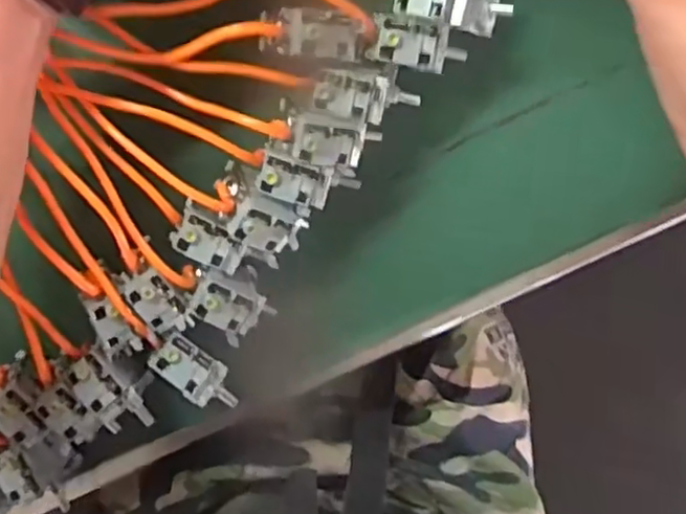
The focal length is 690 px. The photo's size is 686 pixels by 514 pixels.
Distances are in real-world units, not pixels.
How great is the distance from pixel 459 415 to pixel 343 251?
16.5 cm

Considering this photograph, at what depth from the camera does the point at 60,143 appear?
0.352 meters

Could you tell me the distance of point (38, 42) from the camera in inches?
11.59

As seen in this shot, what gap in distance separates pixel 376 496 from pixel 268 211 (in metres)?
0.214

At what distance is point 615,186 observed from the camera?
17.79 inches

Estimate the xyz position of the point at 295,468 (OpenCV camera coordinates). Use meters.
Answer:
(-0.034, 0.133, 0.478)

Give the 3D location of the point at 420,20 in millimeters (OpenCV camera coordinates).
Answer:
(39, -120, 339)

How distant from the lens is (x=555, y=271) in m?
0.433

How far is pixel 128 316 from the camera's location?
0.370 meters

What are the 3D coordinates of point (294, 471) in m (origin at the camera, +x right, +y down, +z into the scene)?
(-0.034, 0.134, 0.473)

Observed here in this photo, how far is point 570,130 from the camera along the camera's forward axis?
45.7 centimetres

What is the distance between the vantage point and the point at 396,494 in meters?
0.518

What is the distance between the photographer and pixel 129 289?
36.8 centimetres

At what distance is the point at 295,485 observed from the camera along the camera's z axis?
47.7 cm

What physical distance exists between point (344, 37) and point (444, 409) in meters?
0.286

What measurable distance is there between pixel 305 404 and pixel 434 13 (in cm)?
27.9
